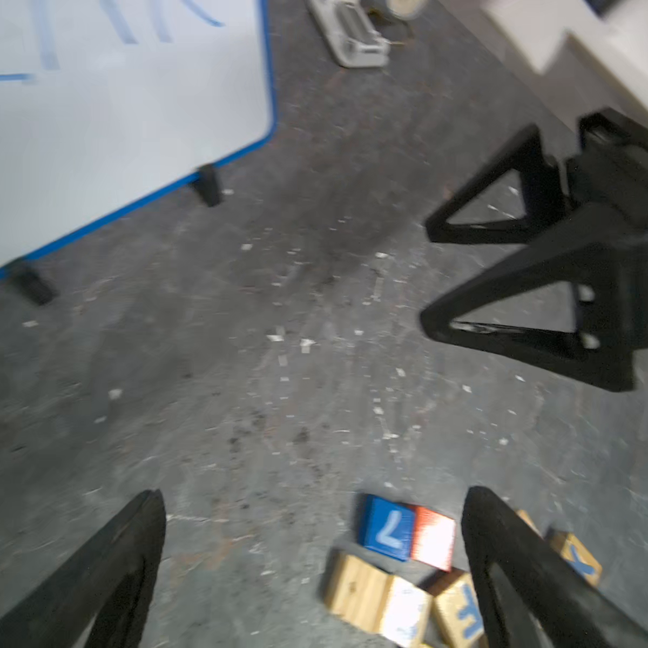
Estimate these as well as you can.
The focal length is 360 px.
For the hand to aim right at the wooden block at 356,590, up or down according to its camera?

down

Does the wooden block at 356,590 lie on the left-hand or right-hand side of the gripper?

right

fingertips to the wooden block at 356,590, forward component along the gripper's axis only, in cm? Just the number.

6

